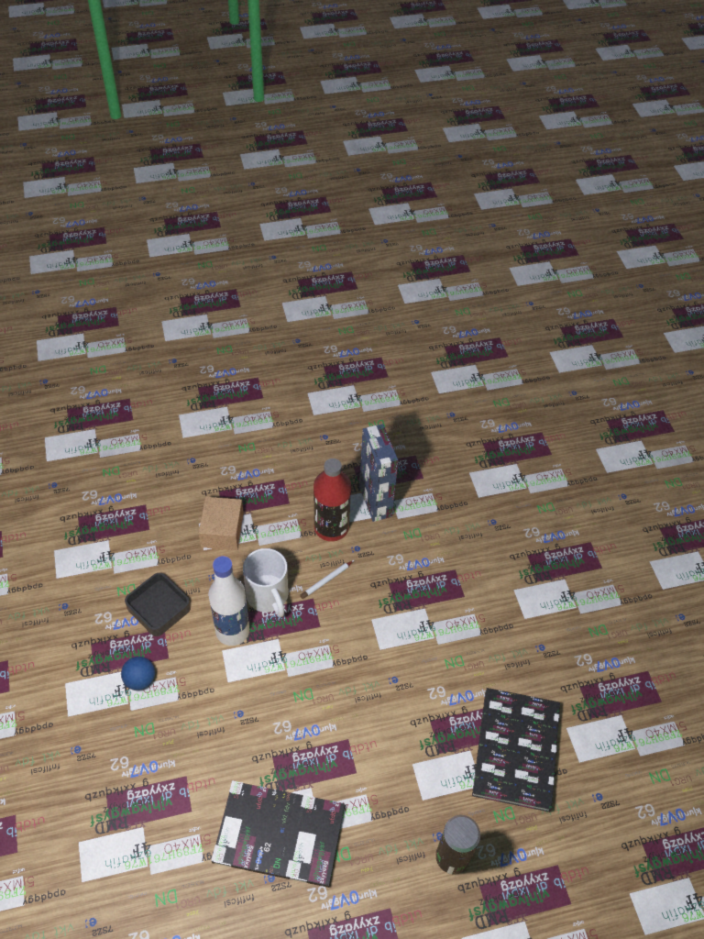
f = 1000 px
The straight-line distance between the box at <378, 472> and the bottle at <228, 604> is 0.36 m.
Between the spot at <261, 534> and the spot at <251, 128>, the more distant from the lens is the spot at <251, 128>.
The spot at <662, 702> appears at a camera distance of 1.71 m.
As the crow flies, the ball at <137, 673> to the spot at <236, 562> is 0.29 m.
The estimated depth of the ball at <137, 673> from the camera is 1.65 m.
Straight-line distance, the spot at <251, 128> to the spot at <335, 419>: 0.99 m.
